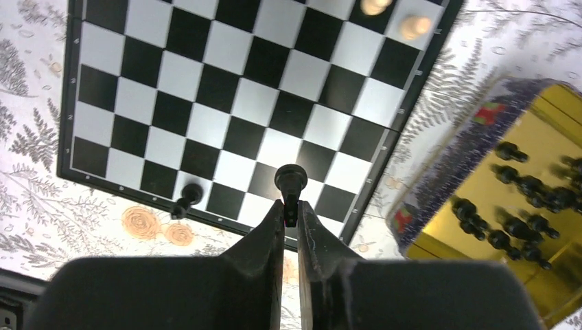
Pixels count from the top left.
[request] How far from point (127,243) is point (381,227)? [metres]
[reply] 0.266 metres
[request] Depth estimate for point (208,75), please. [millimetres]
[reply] 236 millimetres
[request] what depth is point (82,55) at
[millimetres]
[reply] 234 millimetres
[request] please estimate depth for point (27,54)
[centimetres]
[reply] 25.0 centimetres
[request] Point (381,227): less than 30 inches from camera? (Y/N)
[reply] Y
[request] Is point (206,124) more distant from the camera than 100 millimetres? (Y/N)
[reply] Y
